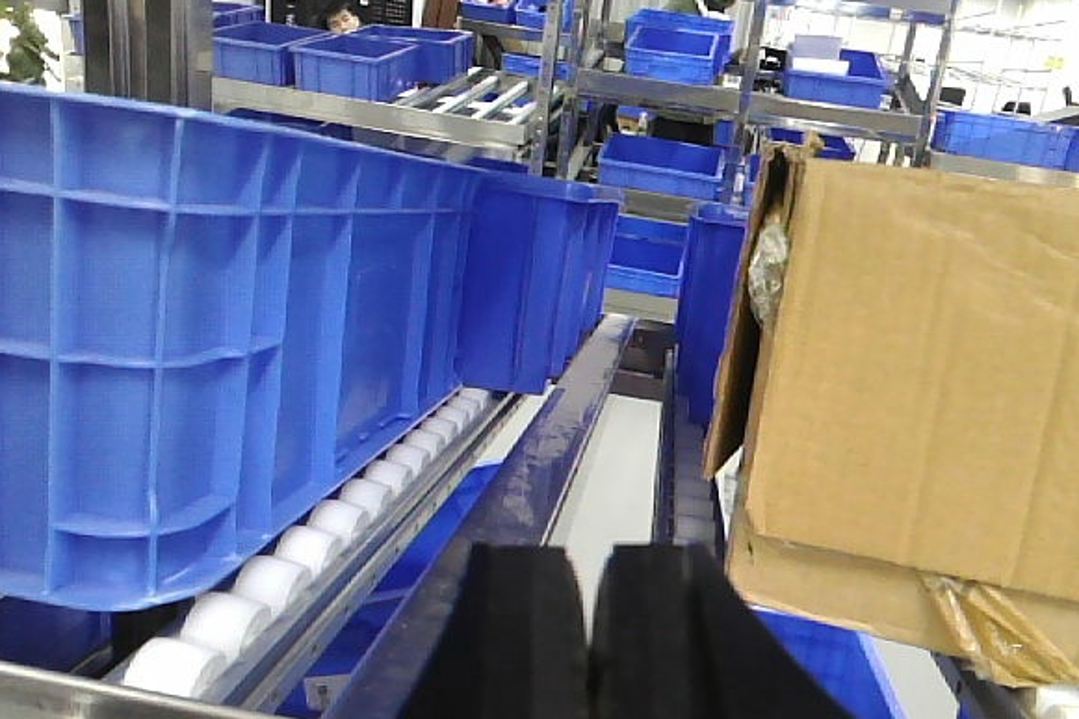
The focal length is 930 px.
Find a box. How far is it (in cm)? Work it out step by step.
Position in the image: (961, 428)
Edge pixels: (953, 654), (989, 181)
Size in the image = √((989 − 953)² + (654 − 181)²) = 474 px
Actual size ≈ 19.0 cm
Distance from the camera = focal length × actual size / size in the image = 930 × 19.0 / 474 = 37.3 cm
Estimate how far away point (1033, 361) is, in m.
0.36
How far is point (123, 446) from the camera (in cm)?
30.1
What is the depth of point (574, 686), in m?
0.09
